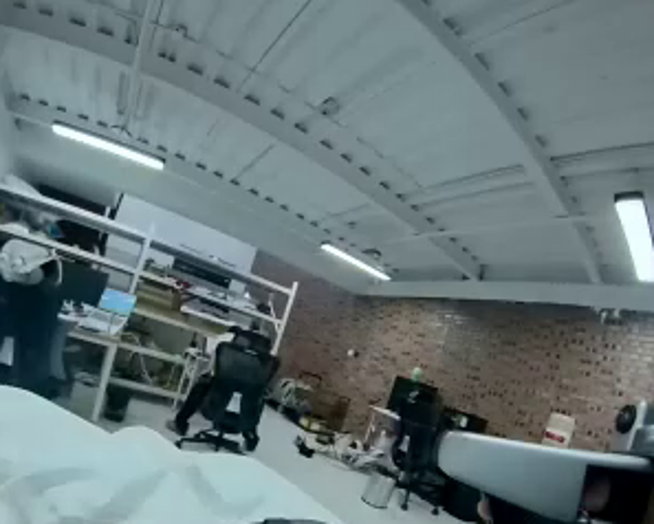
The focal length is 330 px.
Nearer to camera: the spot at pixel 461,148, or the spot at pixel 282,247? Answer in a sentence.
From the camera's viewpoint, the closer of the spot at pixel 461,148 and the spot at pixel 282,247 is the spot at pixel 461,148.
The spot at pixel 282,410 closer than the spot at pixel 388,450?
nope
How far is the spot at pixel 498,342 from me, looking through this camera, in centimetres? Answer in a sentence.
The distance between the lens and the spot at pixel 498,342 is 368 centimeters.
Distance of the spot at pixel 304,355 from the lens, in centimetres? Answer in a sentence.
Looking through the camera, the spot at pixel 304,355 is about 599 centimeters away.
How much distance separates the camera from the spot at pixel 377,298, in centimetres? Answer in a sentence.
The spot at pixel 377,298 has a depth from the camera of 538 centimeters.
